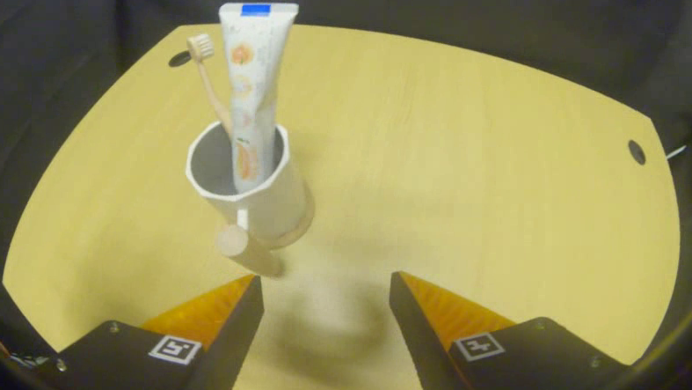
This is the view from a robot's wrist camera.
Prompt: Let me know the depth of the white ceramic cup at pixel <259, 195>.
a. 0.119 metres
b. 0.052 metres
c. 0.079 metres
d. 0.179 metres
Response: d.

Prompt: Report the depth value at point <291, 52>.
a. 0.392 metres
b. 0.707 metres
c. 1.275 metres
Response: a.

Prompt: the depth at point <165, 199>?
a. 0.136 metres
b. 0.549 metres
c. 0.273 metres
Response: c.

